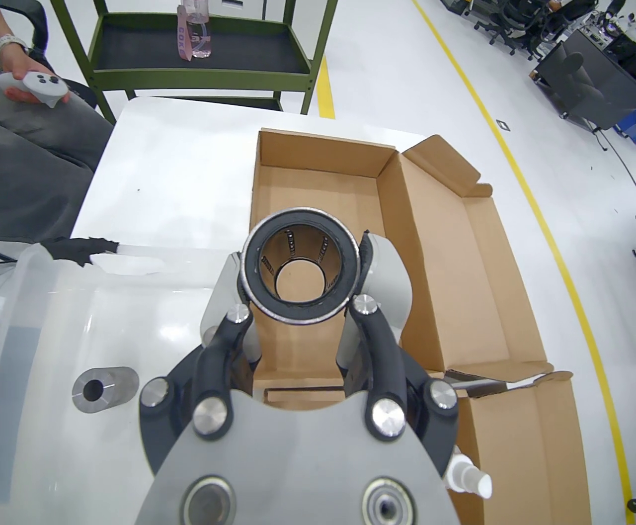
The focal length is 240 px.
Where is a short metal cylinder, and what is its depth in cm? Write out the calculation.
Location: (100, 389)
Edge pixels: (104, 367), (106, 409)
Span in the image = √((106 - 104)² + (409 - 367)²) = 42 px
Actual span ≈ 3.6 cm
Distance from the camera = focal length · actual span / span in the image = 240 · 3.6 / 42 = 20.6 cm
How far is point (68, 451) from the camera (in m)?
0.212
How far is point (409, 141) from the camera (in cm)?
48.3
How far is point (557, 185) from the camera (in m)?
1.676
